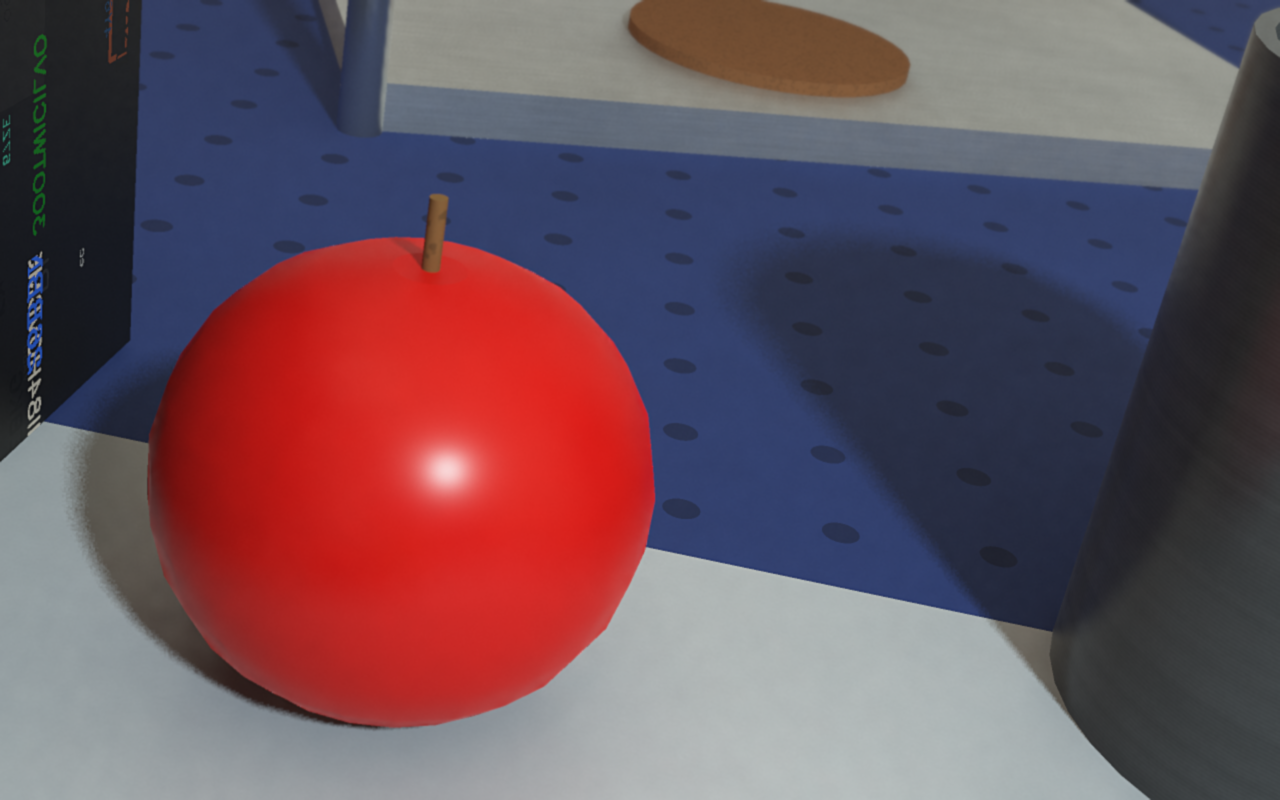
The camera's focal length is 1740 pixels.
**Question:** Which is the more distant of the point at x=530, y=385 and the coaster at pixel x=770, y=46?
**Answer:** The coaster at pixel x=770, y=46 is deeper.

**Question:** How far away does the point at x=360, y=678 sit from the point where this was shot?
**Answer:** Maybe 22.1 centimetres.

**Question:** Work out whether the point at x=740, y=101 or the point at x=1077, y=605 is the more distant one.
**Answer:** The point at x=740, y=101 is more distant.

**Question:** The point at x=58, y=94 — depth?
**Answer:** The camera is 28.2 centimetres from the point at x=58, y=94.

**Question:** For this image, is the point at x=821, y=554 less than 14 centimetres away from the camera? Yes or no?
**Answer:** No

**Question:** Has the point at x=1087, y=687 got more than 70 centimetres of space between it and the camera? Yes or no?
**Answer:** No

**Question:** Based on this photo, what's the distance between the point at x=740, y=101 and the coaster at pixel x=770, y=46?
**Answer:** The distance is about 5.0 centimetres.

